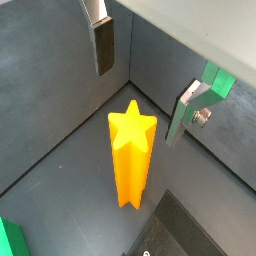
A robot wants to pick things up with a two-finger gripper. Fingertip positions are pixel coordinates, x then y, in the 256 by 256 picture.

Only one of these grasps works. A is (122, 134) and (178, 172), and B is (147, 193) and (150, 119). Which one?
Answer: B

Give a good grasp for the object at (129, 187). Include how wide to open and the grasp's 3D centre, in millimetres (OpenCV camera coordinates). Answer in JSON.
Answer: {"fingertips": [[100, 141], [162, 146]], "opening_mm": 75, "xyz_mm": [8, 14, 189]}

